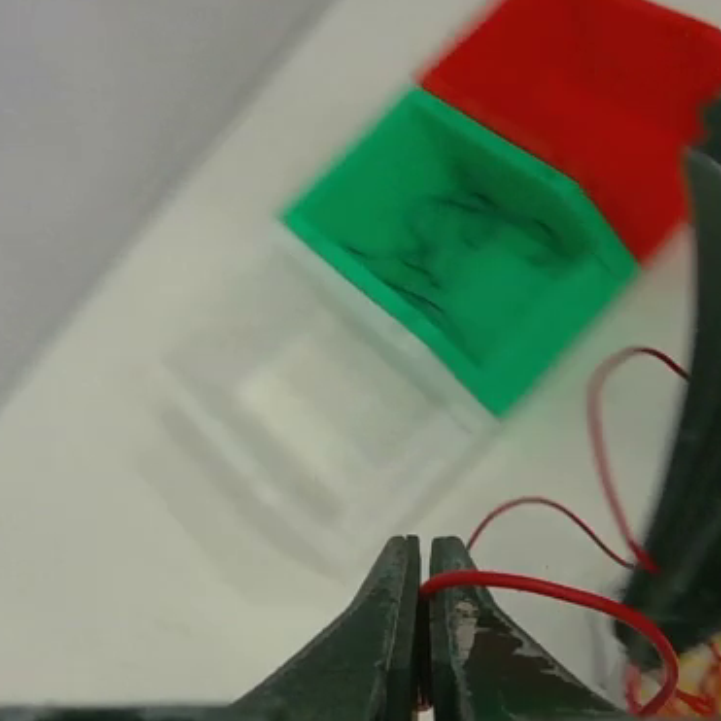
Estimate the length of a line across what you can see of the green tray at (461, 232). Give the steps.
Actual size: about 18.1 cm
Opposite edges: (361, 140), (573, 337)
Size in the image = sqrt((573 - 361)^2 + (337 - 140)^2) = 289 px
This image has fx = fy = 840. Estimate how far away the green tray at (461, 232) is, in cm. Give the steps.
Depth = focal length * actual size / size in the image = 840 * 18.1 / 289 = 52.6 cm
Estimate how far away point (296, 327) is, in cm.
57.1
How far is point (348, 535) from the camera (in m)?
0.508
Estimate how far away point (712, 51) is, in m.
0.468
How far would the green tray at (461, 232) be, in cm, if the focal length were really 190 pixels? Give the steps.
Depth = focal length * actual size / size in the image = 190 * 18.1 / 289 = 11.9 cm
